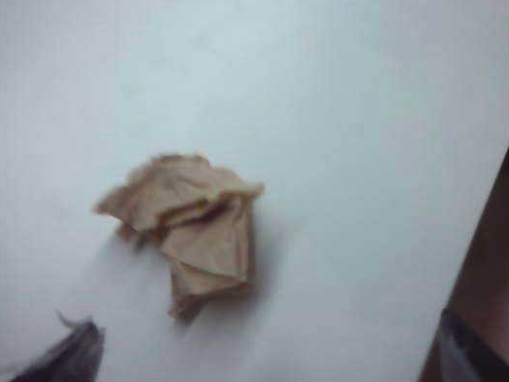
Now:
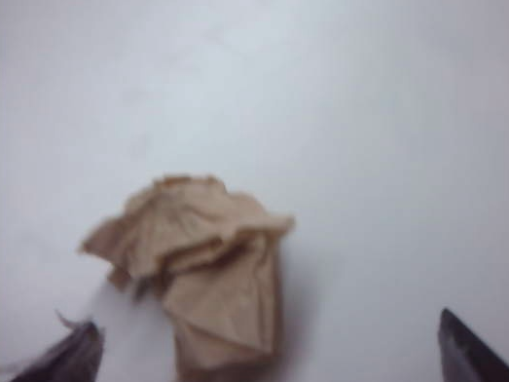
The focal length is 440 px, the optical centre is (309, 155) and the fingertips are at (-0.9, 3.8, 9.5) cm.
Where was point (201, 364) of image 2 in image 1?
[192, 291]
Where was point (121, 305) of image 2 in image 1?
[125, 253]
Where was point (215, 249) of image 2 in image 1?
[203, 208]
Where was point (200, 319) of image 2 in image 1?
[191, 258]
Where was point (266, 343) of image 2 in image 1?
[242, 274]
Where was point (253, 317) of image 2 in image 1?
[232, 256]
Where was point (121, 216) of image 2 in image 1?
[127, 185]
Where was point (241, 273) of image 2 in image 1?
[223, 225]
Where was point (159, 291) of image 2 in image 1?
[157, 241]
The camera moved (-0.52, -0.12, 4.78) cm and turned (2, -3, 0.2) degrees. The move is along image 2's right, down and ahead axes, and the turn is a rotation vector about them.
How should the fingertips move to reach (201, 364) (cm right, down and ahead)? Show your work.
In image 1: (192, 291)
Lens distortion: small
With the camera's turn undone = (192, 291) rotated by (-2, 3, -0.2) degrees = (216, 307)
Shift in y = 307 - 364 = -57 px
Pixels from centre = 307 - 155 = 152 px
Depth = (focal length * move down - pixels from centre * move ahead) / shift = (440 * (-0.12) - 152 * 4.78) / (-57) = (-52.8 - 726.56) / (-57) = -779.36 / (-57) = 13.7 cm
Right of the camera = (x - centre x) * depth / focal length = (201 - 309) * 13.7 / 440 = -3.4 cm
Down from the camera = (y - centre y) * depth / focal length = (364 - 155) * 13.7 / 440 = 6.5 cm
From the fingertips = (right, down, depth) - fingertips = (-3.4, 6.5, 13.7) - (-0.9, 3.8, 9.5) = (-2.5, 2.7, 4.2) cm
Between the fingers? no
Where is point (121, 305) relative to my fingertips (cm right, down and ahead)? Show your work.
In image 1: (125, 253)
Lens distortion: small
With the camera's turn undone = (125, 253) rotated by (-2, 3, -0.2) degrees = (150, 268)
Shift in y = 268 - 305 = -37 px
Pixels from centre = 268 - 155 = 113 px
Depth = (focal length * move down - pixels from centre * move ahead) / shift = (440 * (-0.12) - 113 * 4.78) / (-37) = (-52.8 - 540.14) / (-37) = -592.94 / (-37) = 16.0 cm
Right of the camera = (x - centre x) * depth / focal length = (121 - 309) * 16.0 / 440 = -6.8 cm
Down from the camera = (y - centre y) * depth / focal length = (305 - 155) * 16.0 / 440 = 5.5 cm
From the fingertips = (right, down, depth) - fingertips = (-6.8, 5.5, 16.0) - (-0.9, 3.8, 9.5) = (-5.9, 1.7, 6.5) cm
Between the fingers? no
